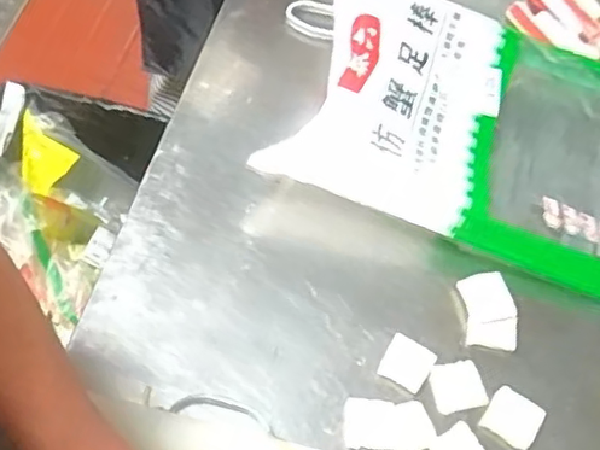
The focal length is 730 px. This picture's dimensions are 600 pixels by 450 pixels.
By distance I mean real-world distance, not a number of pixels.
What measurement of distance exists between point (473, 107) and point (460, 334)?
0.769ft

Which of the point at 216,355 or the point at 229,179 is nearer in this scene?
the point at 216,355

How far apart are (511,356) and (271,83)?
1.359 ft

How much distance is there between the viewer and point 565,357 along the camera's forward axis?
0.708m

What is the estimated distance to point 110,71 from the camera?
2.225m

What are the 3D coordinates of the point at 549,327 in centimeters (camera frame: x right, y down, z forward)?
(23.7, 10.0, 72.4)

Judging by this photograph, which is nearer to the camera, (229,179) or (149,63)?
(229,179)

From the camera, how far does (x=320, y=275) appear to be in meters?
0.739

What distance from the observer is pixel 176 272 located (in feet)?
2.345

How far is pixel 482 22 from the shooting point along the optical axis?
832mm

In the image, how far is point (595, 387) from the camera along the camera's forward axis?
69.7cm

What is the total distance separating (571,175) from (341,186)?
25.0 centimetres

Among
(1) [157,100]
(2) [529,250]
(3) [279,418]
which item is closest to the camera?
(3) [279,418]

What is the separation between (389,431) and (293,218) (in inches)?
9.79

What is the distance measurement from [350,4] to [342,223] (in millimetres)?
223

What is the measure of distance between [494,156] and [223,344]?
0.331 meters

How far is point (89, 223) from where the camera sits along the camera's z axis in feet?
3.951

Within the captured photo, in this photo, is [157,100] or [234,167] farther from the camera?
[157,100]

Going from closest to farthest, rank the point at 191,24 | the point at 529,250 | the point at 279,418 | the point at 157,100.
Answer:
1. the point at 279,418
2. the point at 529,250
3. the point at 191,24
4. the point at 157,100

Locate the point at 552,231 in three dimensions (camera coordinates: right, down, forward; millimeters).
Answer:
(241, 8, 740)

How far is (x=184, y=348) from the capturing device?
667 mm

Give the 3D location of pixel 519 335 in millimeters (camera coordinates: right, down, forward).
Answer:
(206, 106, 711)

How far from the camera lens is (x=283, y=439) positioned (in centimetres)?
62.3
